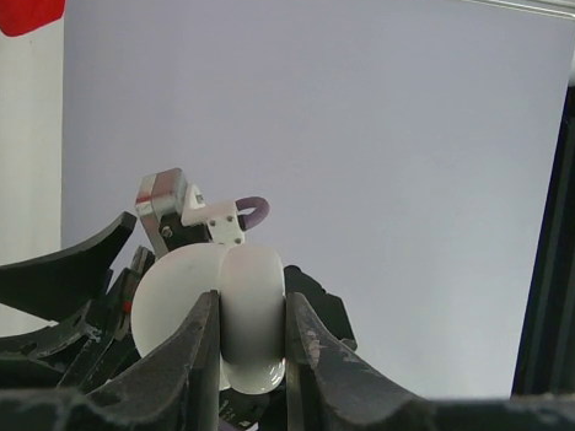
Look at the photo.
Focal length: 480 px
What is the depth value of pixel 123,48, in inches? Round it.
30 inches
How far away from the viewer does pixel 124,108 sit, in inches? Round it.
30 inches
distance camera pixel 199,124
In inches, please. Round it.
31 inches
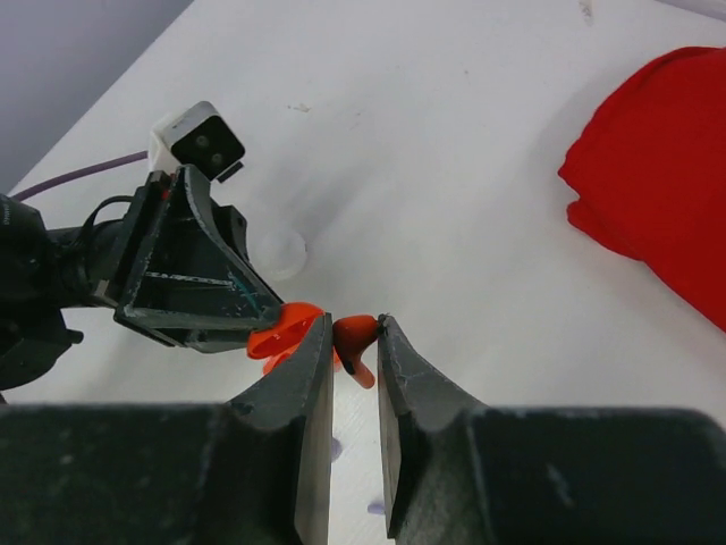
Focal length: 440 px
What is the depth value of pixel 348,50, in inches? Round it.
19 inches
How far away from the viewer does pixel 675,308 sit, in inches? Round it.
13 inches
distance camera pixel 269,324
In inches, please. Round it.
9 inches
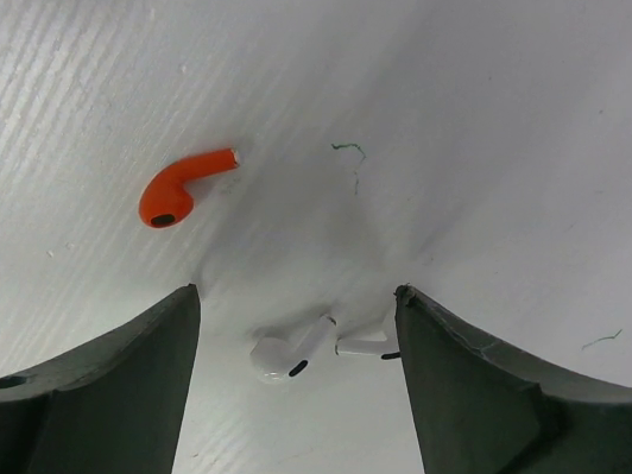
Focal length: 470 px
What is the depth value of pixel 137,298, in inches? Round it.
6 inches
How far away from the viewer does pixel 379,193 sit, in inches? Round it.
6 inches
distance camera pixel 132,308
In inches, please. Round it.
6 inches
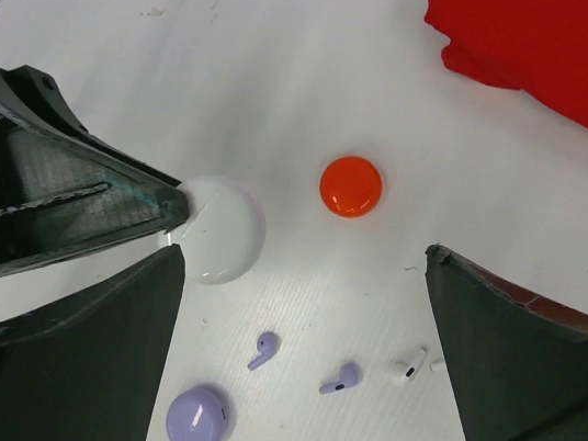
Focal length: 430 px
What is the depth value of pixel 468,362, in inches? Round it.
4 inches
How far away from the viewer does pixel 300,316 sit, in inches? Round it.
14 inches
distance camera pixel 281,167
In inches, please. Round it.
14 inches
